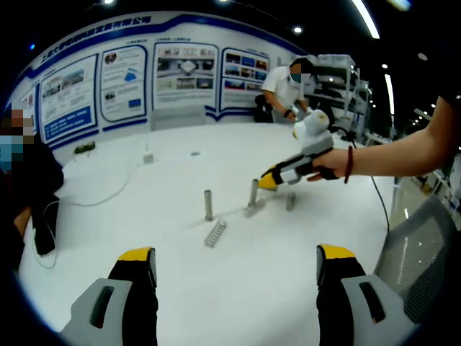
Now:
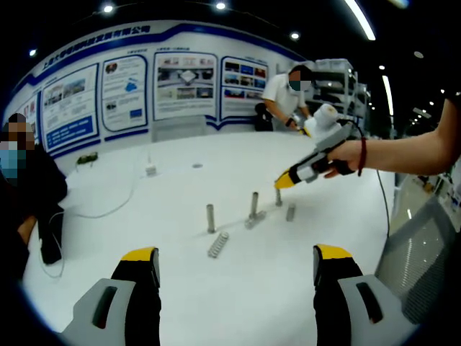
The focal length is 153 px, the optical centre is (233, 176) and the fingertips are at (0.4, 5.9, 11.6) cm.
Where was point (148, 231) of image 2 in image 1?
[144, 220]
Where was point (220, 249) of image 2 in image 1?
[218, 237]
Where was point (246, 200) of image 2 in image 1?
[245, 187]
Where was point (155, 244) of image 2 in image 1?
[151, 242]
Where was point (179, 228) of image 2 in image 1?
[176, 215]
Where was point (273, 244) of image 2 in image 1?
[272, 234]
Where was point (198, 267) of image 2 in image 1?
[195, 256]
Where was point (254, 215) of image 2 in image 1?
[253, 203]
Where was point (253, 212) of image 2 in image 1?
[253, 200]
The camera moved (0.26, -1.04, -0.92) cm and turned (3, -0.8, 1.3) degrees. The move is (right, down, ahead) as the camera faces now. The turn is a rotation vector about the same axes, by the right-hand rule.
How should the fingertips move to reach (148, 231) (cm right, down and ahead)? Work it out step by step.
Same point in image 1: (144, 220)
Lens distortion: too large to triangulate
Estimated depth ≈ 25.3 cm
Right of the camera ≈ -16.8 cm
Down from the camera ≈ 10.8 cm
From the fingertips = (right, down, depth) − fingertips = (-16.8, 10.8, 25.3) − (0.4, 5.9, 11.6) = (-17.2, 4.9, 13.7) cm
Between the fingers? no
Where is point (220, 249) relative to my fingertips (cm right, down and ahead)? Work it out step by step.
Same point in image 1: (218, 237)
Lens distortion: small
Corrected for the turn = (218, 237) rotated by (-3, 0.8, -1.3) degrees = (221, 247)
Disparity in y = 247 − 249 = -2 px, too small to triangulate
Estimated depth ≈ 23.3 cm
Right of the camera ≈ -2.2 cm
Down from the camera ≈ 12.0 cm
From the fingertips = (right, down, depth) − fingertips = (-2.2, 12.0, 23.3) − (0.4, 5.9, 11.6) = (-2.6, 6.1, 11.7) cm
Between the fingers? no
